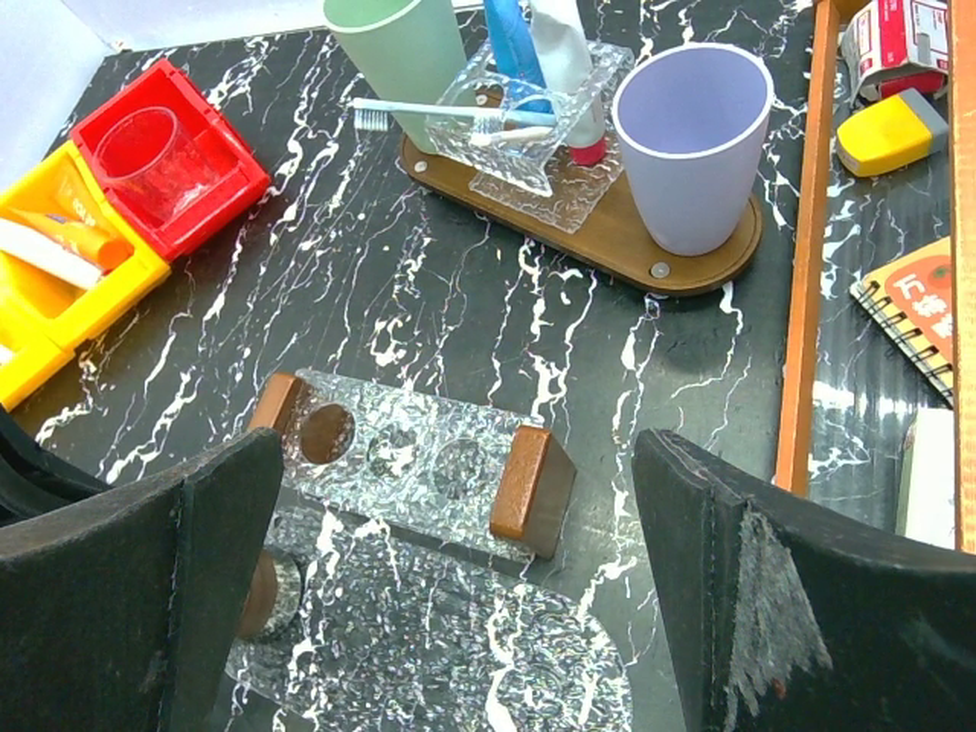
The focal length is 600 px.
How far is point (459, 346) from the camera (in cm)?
44.2
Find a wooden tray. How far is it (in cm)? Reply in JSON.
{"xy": [615, 243], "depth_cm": 40.5}
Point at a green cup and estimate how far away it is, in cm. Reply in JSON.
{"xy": [404, 44], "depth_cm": 38.7}
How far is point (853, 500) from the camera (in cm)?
32.2
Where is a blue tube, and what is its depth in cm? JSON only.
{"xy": [510, 37], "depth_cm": 37.2}
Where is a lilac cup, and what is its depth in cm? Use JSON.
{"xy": [693, 107], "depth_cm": 33.6}
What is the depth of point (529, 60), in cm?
38.0
